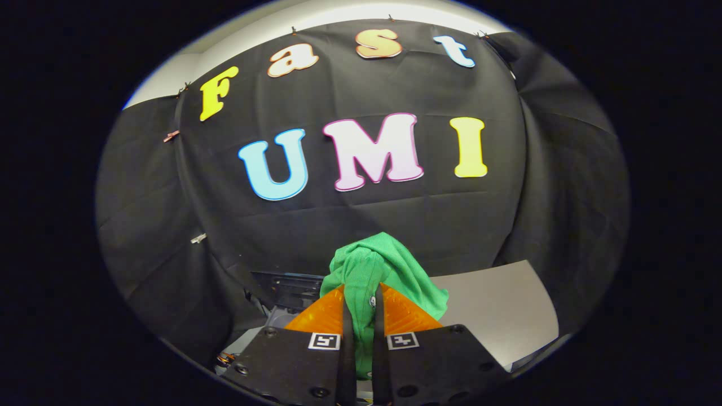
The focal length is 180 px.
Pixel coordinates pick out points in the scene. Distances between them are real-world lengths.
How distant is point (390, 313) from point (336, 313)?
31 mm

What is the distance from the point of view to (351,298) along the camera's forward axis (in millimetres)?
114

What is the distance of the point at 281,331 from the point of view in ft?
0.198

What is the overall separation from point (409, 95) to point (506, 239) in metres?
0.961

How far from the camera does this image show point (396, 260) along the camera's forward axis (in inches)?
5.75

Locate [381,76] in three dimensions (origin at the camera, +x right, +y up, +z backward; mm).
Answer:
(60, 615, -549)

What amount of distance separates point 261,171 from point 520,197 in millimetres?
1234

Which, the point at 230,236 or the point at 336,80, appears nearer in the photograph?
the point at 336,80

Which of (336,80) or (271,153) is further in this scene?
(271,153)

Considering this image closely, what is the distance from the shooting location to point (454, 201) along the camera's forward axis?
2.463 ft

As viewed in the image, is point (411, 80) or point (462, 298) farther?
point (411, 80)

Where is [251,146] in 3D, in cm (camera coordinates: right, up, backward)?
(-50.6, 32.5, -65.7)

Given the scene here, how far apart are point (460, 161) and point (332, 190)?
1.826 ft

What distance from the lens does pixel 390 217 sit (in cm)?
78.4

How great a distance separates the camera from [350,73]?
0.542 metres

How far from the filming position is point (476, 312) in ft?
1.318

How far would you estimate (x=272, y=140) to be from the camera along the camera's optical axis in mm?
655

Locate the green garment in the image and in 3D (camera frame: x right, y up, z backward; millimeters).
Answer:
(383, 270), at (14, -55, -140)
